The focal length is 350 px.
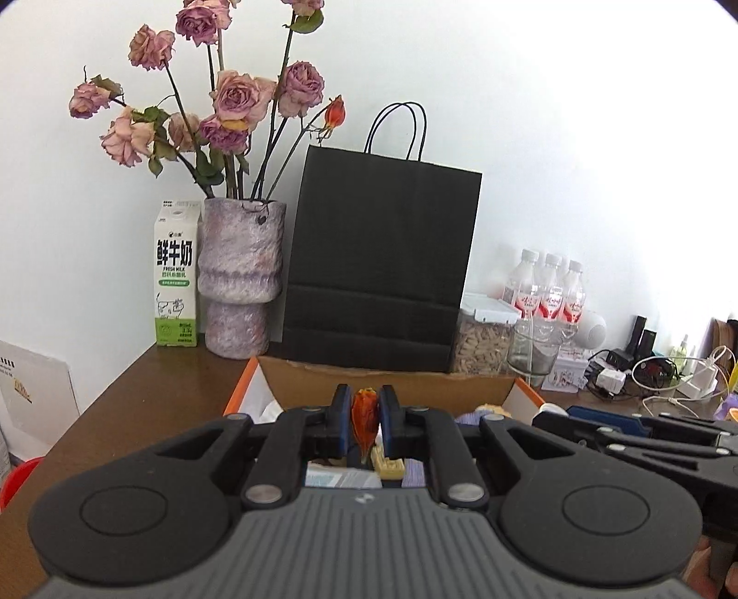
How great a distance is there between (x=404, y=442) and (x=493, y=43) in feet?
2.36

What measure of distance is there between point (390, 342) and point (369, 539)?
0.47 meters

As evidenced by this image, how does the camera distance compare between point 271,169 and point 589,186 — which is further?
point 589,186

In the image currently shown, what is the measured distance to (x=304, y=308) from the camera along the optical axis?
0.49 metres

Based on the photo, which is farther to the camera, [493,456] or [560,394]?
[560,394]

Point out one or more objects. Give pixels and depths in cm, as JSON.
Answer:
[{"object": "small orange dried petal", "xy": [365, 417], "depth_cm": 12.8}, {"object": "black paper bag", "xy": [381, 272], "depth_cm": 49.0}, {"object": "milk carton", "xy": [176, 276], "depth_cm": 47.5}]

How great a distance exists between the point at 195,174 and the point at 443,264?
37.4 centimetres

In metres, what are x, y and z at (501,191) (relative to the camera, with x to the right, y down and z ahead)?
(0.243, -0.201, 0.583)

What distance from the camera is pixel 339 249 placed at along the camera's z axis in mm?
478

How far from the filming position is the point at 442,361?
52.3cm

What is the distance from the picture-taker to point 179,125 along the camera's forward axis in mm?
407

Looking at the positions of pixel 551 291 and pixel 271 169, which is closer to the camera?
pixel 271 169

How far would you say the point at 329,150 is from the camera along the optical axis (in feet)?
1.48

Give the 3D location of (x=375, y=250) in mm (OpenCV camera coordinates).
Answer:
(8, -70, 482)

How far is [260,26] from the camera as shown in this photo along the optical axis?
18.10 inches

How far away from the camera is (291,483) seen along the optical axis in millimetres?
61

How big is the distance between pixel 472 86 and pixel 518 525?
2.187 feet

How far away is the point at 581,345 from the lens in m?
0.62
